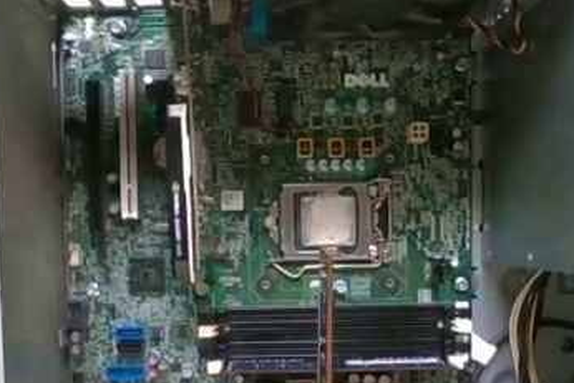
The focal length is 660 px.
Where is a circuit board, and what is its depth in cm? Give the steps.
Location: (335, 143)
Endpoints: (65, 215), (468, 215)
Apparent size = 468 - 65 = 403 px
True size ≈ 24.3 cm
Distance = focal length * true size / apparent size = 660 * 24.3 / 403 = 39.8 cm
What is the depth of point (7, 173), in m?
0.315
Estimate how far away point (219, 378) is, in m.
0.400
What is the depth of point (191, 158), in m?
0.323
